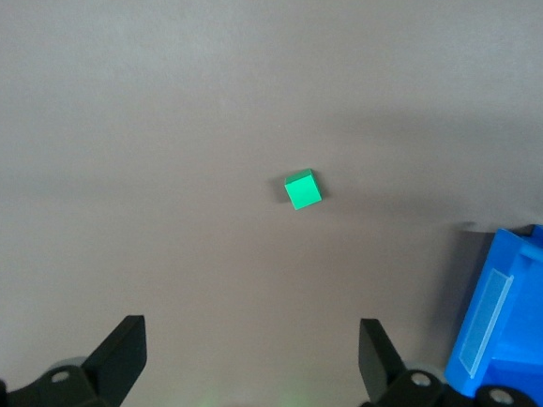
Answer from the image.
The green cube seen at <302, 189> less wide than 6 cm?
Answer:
Yes.
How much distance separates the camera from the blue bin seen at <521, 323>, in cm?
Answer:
That's 52 cm.
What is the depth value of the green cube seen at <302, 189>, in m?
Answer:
It's 0.43 m away.
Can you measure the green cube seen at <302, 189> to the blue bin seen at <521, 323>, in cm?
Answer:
Estimated: 38 cm.
